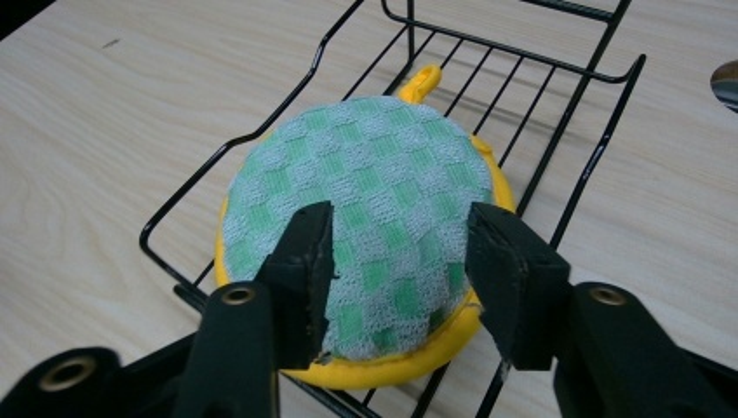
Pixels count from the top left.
Query: How far away from the viewer does the point at (141, 21) sit?
A. 209 millimeters
B. 86 millimeters
C. 326 millimeters
D. 134 millimeters
Result: C. 326 millimeters
Query: How far away from the viewer does the point at (576, 253) sit?
A. 184 millimeters
B. 105 millimeters
C. 60 millimeters
Result: A. 184 millimeters
Query: How far away from the viewer does the round pot holder at (375, 166) sit?
A. 145 millimeters
B. 70 millimeters
Result: A. 145 millimeters
Query: How far away from the viewer does the point at (413, 232) sit?
A. 60 millimeters
B. 129 millimeters
Result: B. 129 millimeters
Query: How far away from the viewer does the point at (91, 199) sit?
A. 240 millimeters
B. 581 millimeters
C. 373 millimeters
D. 904 millimeters
Result: A. 240 millimeters
